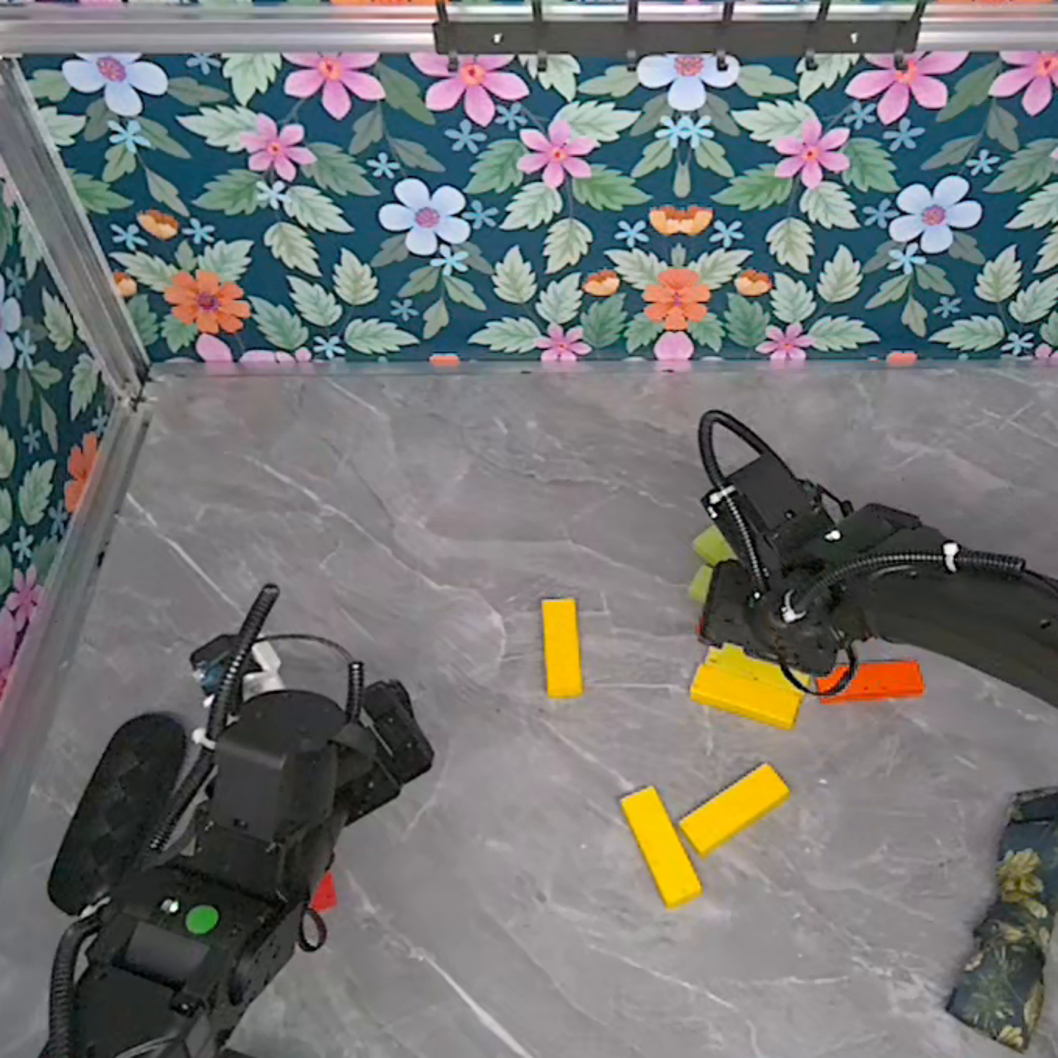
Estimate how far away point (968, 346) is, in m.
1.248
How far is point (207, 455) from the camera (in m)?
1.156
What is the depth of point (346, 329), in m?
1.226
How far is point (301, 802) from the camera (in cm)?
61.4
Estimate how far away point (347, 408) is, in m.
1.201
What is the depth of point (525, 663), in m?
1.003
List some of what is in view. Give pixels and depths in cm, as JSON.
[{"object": "camouflage cloth pouch", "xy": [998, 987], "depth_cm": 80.5}]
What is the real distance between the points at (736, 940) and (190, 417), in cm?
75.9
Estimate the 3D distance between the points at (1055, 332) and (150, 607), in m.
0.964
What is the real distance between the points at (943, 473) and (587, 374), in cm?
39.0
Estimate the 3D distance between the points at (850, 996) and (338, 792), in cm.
40.9
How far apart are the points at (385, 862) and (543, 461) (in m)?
0.419
